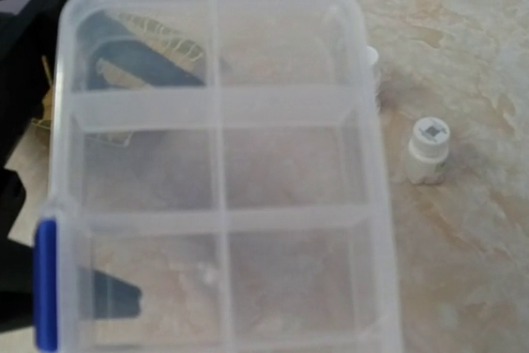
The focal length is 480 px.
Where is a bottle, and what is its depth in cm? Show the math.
Location: (428, 150)
Endpoints: (408, 147), (448, 155)
Span in the image = sqrt((448 - 408)**2 + (155 - 147)**2) = 41 px
True span ~ 2.9 cm
Depth = focal length * true span / span in the image = 480 * 2.9 / 41 = 34.0 cm
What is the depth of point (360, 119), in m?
0.092
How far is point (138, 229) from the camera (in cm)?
9.1
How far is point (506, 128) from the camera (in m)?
0.359
